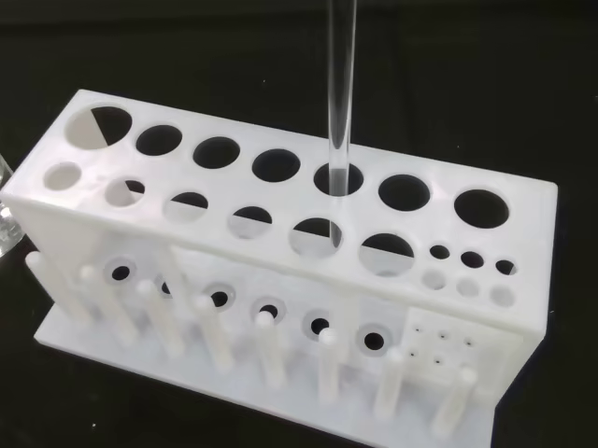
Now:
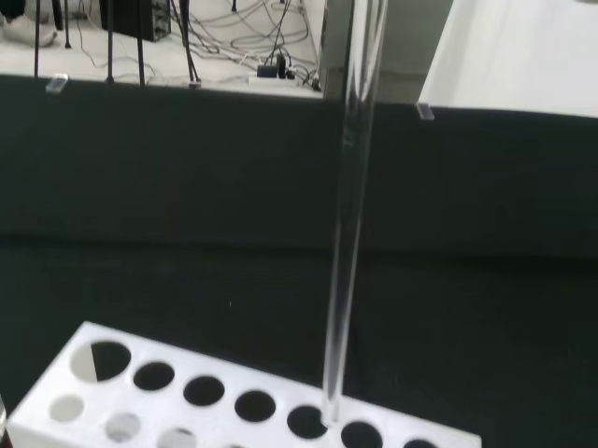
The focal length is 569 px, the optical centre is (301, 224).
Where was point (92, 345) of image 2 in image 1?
[91, 114]
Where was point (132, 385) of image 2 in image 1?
[134, 151]
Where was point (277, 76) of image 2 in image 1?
out of view
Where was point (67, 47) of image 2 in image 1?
out of view
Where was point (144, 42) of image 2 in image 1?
out of view
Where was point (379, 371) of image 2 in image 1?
[439, 142]
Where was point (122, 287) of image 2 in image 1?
[144, 72]
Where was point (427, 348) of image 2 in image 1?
[498, 114]
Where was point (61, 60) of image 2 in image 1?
out of view
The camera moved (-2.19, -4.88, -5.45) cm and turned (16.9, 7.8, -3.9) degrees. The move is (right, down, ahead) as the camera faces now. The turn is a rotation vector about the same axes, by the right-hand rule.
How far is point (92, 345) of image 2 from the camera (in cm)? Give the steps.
In image 1: (91, 114)
Lens distortion: small
With the camera's turn undone = (91, 114) rotated by (-16.9, -7.8, 3.9) degrees = (5, 265)
Parallax in x = 5 - 92 = -87 px
Pixels from centre = 5 - 301 = -296 px
Depth = (focal length * move right - pixels from centre * move ahead) / parallax = (569 * (-2.19) - (-296) * (-5.45)) / (-87) = (-1246.11 - 1613.2) / (-87) = -2859.31 / (-87) = 32.9 cm
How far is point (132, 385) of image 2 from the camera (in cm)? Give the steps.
In image 1: (134, 151)
Lens distortion: small
With the camera's turn undone = (134, 151) rotated by (-16.9, -7.8, 3.9) degrees = (45, 306)
Parallax in x = 45 - 132 = -87 px
Pixels from centre = 45 - 301 = -256 px
Depth = (focal length * move right - pixels from centre * move ahead) / parallax = (569 * (-2.19) - (-256) * (-5.45)) / (-87) = (-1246.11 - 1395.2) / (-87) = -2641.31 / (-87) = 30.4 cm
